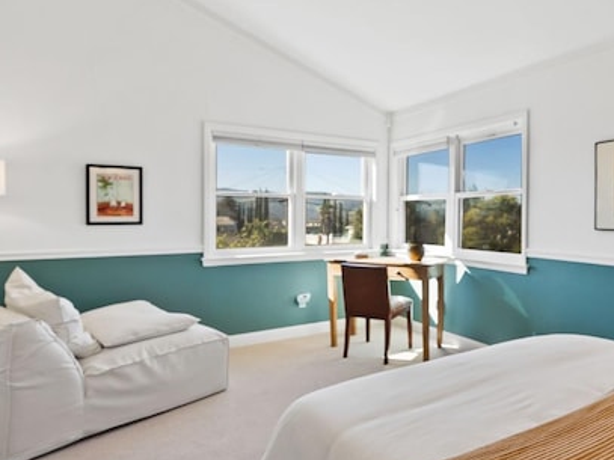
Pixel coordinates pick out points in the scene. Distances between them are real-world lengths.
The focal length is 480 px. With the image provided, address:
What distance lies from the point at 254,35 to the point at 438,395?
3745 millimetres

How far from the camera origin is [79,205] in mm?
3831

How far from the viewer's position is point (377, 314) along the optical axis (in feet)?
12.4

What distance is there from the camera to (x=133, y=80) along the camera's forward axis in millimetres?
3951

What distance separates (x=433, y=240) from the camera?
15.0 ft

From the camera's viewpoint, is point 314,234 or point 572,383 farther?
point 314,234

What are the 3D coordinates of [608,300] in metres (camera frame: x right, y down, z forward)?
(1.98, 0.47, 2.90)

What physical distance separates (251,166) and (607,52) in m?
3.03

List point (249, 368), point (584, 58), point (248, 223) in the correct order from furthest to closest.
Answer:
point (248, 223) → point (249, 368) → point (584, 58)

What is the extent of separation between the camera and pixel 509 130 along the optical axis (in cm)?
365

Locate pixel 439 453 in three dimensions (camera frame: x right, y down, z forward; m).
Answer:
(0.31, 0.52, 1.09)

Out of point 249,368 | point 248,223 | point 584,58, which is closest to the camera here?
point 584,58

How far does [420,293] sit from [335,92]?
2157mm

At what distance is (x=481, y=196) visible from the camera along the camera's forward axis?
158 inches

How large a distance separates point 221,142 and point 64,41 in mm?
1310

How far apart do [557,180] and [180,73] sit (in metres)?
3.12

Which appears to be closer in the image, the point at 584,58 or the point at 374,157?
the point at 584,58

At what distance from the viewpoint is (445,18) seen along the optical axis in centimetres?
319

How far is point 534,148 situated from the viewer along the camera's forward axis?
344 centimetres

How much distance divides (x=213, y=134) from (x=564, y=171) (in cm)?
286

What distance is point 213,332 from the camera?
335 cm

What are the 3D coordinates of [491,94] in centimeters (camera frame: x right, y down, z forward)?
(154, -114, 379)
